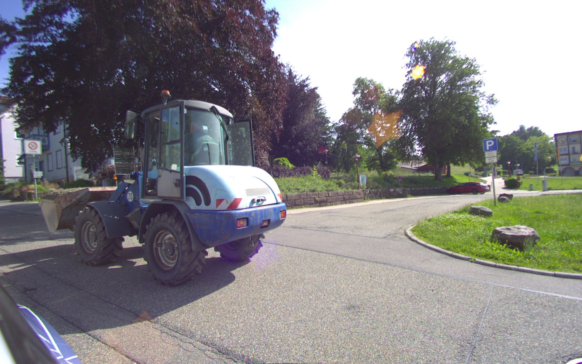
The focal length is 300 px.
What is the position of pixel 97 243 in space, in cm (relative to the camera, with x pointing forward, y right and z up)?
(719, -450, -143)

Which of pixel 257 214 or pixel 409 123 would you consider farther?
pixel 409 123

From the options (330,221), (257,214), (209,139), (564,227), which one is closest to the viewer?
(257,214)

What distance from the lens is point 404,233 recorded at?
7.77 m

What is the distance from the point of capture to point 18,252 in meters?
6.37

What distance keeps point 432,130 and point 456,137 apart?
11.6ft

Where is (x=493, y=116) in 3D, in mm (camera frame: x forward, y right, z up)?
(42141, 28781, 8698)

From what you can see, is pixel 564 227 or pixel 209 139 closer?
pixel 209 139

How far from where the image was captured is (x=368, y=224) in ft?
31.3

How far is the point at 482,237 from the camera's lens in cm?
646

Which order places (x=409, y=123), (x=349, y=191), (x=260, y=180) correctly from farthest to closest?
1. (x=409, y=123)
2. (x=349, y=191)
3. (x=260, y=180)

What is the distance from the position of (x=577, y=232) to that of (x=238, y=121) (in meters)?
7.42

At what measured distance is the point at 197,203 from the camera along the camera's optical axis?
13.4ft

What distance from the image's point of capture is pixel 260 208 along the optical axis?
13.2 feet

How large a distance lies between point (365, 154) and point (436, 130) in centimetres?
4054

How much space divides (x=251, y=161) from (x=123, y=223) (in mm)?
2385

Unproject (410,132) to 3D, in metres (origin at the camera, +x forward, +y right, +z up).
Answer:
(41.57, 17.02, 6.54)

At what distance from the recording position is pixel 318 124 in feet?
215

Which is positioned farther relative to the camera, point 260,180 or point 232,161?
point 232,161

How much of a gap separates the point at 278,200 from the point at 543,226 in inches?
295

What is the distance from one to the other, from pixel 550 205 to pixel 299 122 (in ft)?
166

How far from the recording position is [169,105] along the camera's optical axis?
4.59 m

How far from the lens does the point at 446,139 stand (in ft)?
123
